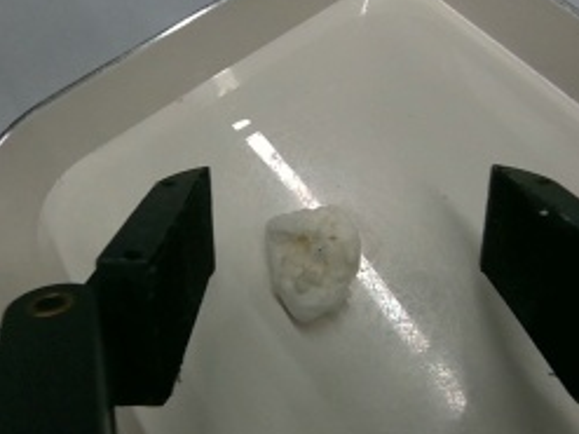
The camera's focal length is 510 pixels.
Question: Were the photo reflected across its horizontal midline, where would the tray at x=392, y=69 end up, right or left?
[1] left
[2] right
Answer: 2

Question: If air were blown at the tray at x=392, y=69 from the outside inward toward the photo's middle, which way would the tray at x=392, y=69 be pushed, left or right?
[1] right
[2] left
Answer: 2

